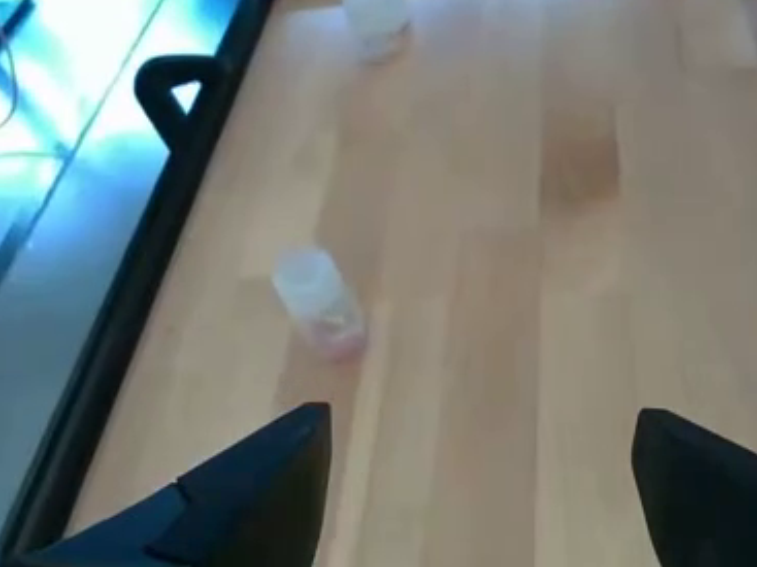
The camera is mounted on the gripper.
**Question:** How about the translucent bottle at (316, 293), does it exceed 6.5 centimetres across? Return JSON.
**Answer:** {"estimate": false}

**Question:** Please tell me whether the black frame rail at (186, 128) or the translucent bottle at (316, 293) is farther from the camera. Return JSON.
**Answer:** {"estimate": "black frame rail"}

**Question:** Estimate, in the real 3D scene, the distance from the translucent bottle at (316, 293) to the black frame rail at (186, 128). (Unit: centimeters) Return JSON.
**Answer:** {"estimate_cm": 24.9}

